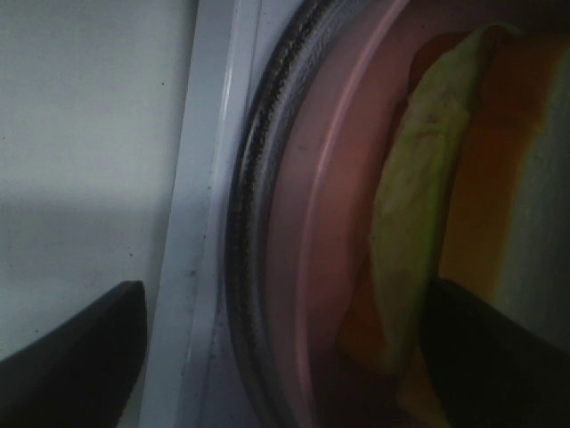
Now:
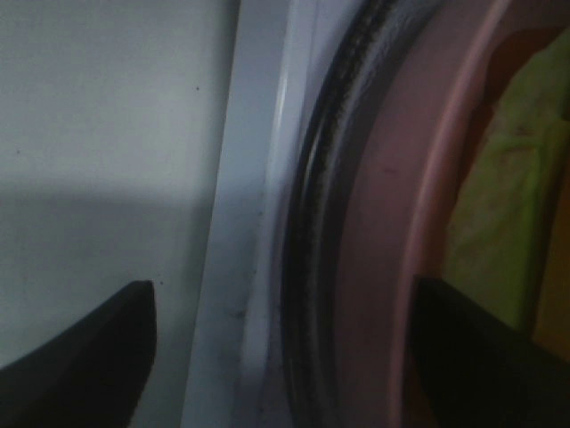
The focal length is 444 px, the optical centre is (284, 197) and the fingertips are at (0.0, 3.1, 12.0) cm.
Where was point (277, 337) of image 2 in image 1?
[223, 295]
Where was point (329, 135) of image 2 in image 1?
[267, 122]
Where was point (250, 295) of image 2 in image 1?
[201, 256]
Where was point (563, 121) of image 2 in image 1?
[465, 111]
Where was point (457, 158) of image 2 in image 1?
[380, 142]
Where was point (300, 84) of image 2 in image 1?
[243, 78]
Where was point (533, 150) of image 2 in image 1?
[440, 135]
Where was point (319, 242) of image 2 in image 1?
[258, 212]
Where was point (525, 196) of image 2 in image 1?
[433, 174]
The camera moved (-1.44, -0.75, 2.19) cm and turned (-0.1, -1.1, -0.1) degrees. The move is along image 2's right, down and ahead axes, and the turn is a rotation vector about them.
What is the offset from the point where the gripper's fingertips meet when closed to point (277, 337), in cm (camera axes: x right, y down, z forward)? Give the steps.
Match in image 1: (223, 295)
Lens distortion: small
With the camera's turn undone = (223, 295) rotated by (0.1, 1.1, 0.1) degrees = (232, 294)
Shift in x = 232 - 277 = -45 px
Pixels from centre = 232 - 284 = -52 px
Depth = (focal length · move right - pixels from centre · move ahead) / shift = (444 · (-1.44) - (-52) · 2.19) / (-45) = (-639.36 - (-113.88)) / (-45) = -525.48 / (-45) = 11.7 cm
Right of the camera = (x - centre x) · depth / focal length = (277 - 284) · 11.7 / 444 = -0.2 cm
Down from the camera = (y - centre y) · depth / focal length = (337 - 197) · 11.7 / 444 = 3.7 cm
Offset = (right, down, depth) - fingertips = (-0.2, 3.7, 11.7) - (0.0, 3.1, 12.0) = (-0.2, 0.6, -0.3) cm
Between the fingers? yes
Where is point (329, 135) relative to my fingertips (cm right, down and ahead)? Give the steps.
Match in image 1: (267, 122)
Lens distortion: small
With the camera's turn undone = (267, 122) rotated by (0.1, 1.1, 0.1) degrees = (276, 121)
Shift in x = 276 - 329 = -53 px
Pixels from centre = 276 - 284 = -8 px
Depth = (focal length · move right - pixels from centre · move ahead) / shift = (444 · (-1.44) - (-8) · 2.19) / (-53) = (-639.36 - (-17.52)) / (-53) = -621.84 / (-53) = 11.7 cm
Right of the camera = (x - centre x) · depth / focal length = (329 - 284) · 11.7 / 444 = 1.2 cm
Down from the camera = (y - centre y) · depth / focal length = (135 - 197) · 11.7 / 444 = -1.6 cm
Offset = (right, down, depth) - fingertips = (1.2, -1.6, 11.7) - (0.0, 3.1, 12.0) = (1.2, -4.7, -0.3) cm
Between the fingers? no
